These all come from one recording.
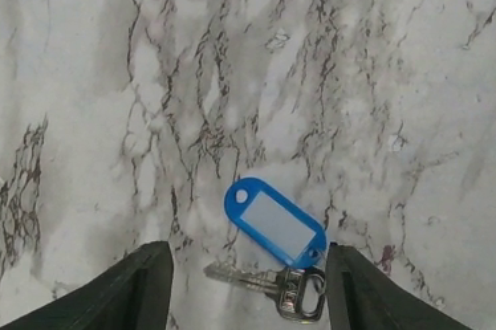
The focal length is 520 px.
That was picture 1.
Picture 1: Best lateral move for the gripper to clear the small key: left.
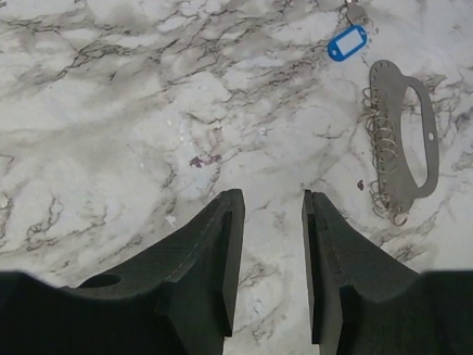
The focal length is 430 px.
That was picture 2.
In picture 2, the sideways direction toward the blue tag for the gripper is right.
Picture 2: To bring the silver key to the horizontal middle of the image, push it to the left.
